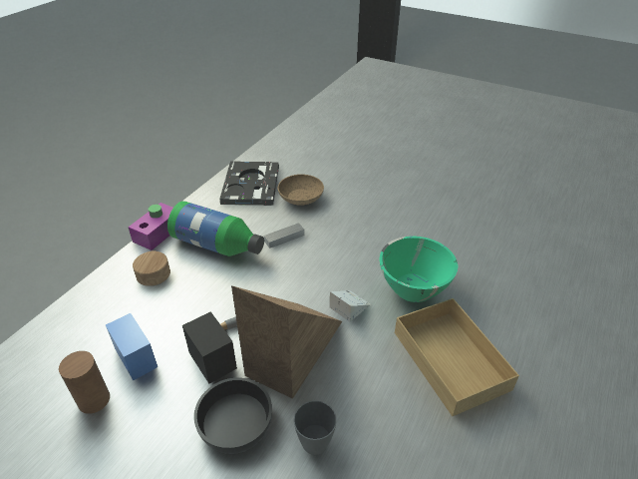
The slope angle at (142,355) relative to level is 90°.
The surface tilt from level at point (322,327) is 90°.
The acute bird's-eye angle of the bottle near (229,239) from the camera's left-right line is 25°.
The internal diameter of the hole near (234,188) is 1.3 inches.
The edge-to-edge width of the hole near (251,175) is 1.9 inches.
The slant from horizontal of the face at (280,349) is 90°.
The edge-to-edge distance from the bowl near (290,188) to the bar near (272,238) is 2.0 inches.
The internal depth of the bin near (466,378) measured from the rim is 1.2 inches.
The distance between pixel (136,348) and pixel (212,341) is 3.8 inches.
